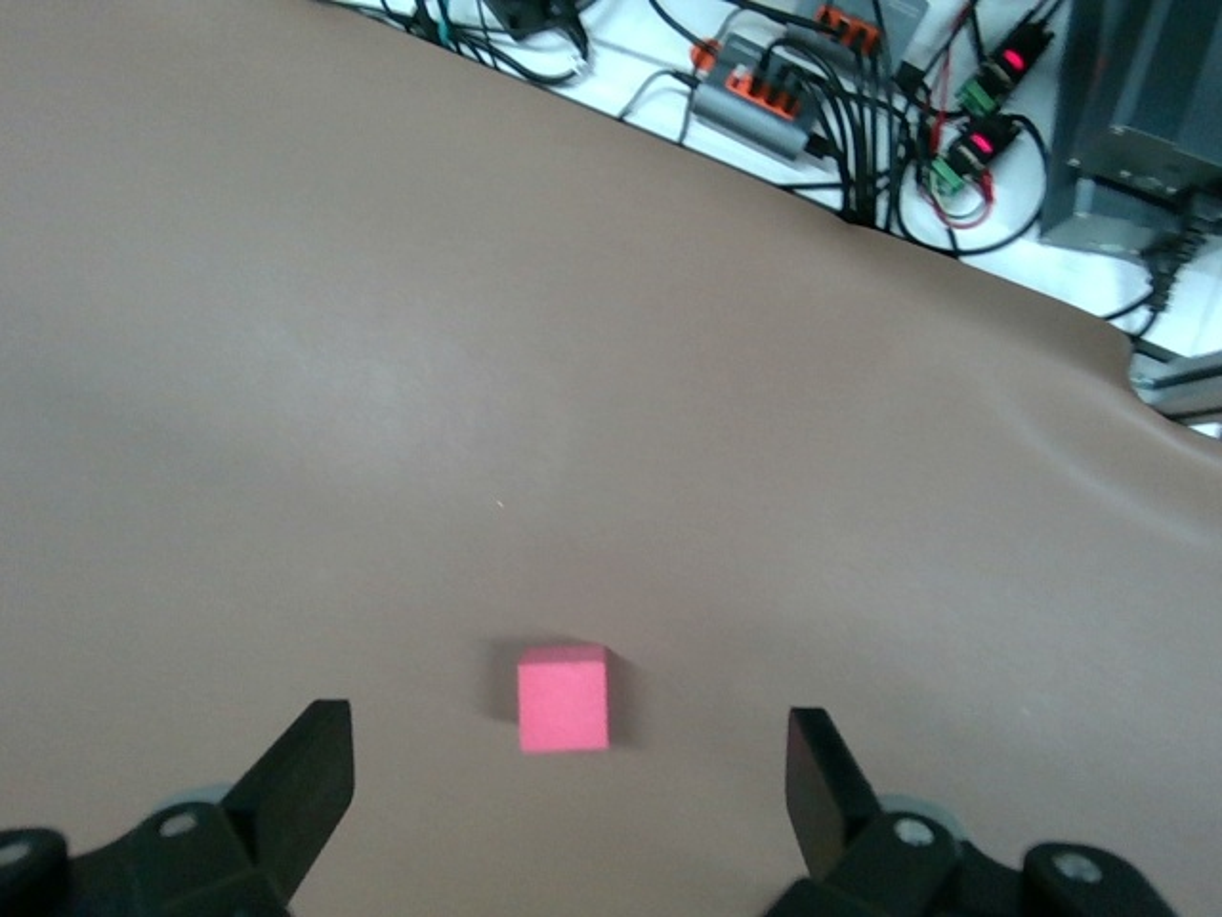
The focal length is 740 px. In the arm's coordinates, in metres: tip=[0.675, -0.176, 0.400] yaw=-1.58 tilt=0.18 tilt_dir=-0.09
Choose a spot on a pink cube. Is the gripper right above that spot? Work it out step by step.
Pink cube: at (562, 679)
Spot straight below the gripper: (598, 599)
Error right in the picture ≈ -0.026 m
Error up in the picture ≈ -0.049 m
Picture right, in the arm's axes = (cos(yaw), sin(yaw)) = (cos(-1.58), sin(-1.58)) = (-0.009, -1.000)
Picture up, in the arm's axes = (-sin(yaw), cos(yaw)) = (1.000, -0.009)
Move = error right × picture right + error up × picture up = -0.026 × (-0.009, -1.000) + (-0.049) × (1.000, -0.009) = (-0.049, 0.026) m
Target = tip + move = (0.675, -0.176) + (-0.049, 0.026) = (0.626, -0.150) m
Length of the move = √((-0.049)² + 0.026²) = 0.055 m
Lined up (within 0.02 m)? 0.055 ≥ 0.02, so no
